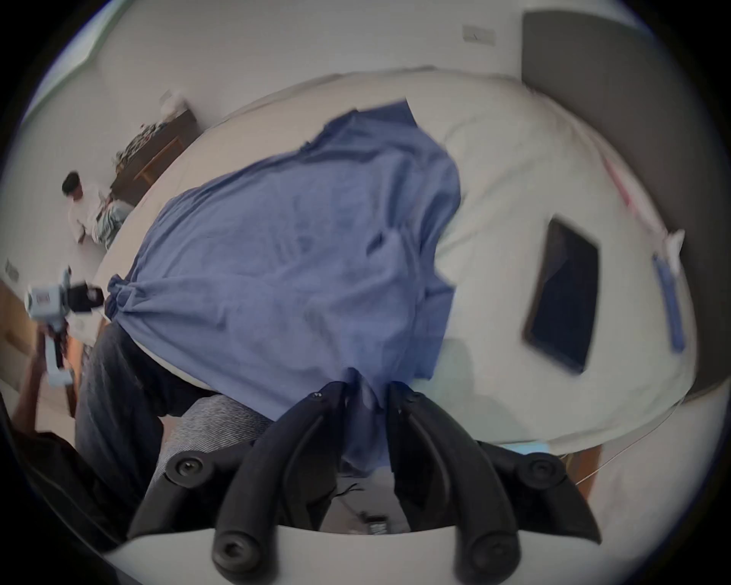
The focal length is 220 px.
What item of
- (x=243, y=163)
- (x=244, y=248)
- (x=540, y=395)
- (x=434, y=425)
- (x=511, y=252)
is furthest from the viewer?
(x=243, y=163)

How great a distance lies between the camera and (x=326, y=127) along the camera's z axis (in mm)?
289

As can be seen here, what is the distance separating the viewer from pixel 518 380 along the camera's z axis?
13.6 cm

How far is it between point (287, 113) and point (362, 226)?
624 mm

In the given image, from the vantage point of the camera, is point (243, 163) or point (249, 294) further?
point (243, 163)

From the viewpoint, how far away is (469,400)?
140 millimetres

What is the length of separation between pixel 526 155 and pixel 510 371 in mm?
329

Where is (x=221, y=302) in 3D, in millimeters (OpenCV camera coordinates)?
(-149, 10, 191)

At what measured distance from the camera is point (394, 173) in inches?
8.72

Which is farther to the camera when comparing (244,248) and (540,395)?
(244,248)

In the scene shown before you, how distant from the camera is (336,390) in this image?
3.74 inches

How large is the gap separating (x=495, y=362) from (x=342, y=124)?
1.292 ft

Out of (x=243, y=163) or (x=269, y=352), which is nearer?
(x=269, y=352)

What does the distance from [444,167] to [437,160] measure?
0.76 inches

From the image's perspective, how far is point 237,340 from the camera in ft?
0.575

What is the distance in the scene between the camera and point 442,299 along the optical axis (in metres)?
0.167

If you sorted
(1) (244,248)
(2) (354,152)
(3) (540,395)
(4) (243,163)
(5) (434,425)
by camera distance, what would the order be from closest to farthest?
(5) (434,425)
(3) (540,395)
(1) (244,248)
(2) (354,152)
(4) (243,163)

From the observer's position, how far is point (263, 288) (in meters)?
0.191

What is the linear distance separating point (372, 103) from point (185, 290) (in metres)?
0.549

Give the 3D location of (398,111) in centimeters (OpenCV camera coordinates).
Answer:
(5.6, -31.4, 28.6)

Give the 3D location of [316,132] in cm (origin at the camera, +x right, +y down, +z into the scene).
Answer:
(-9.8, -32.4, 35.1)

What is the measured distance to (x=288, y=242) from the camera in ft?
0.709

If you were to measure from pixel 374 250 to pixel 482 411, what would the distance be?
0.521 ft
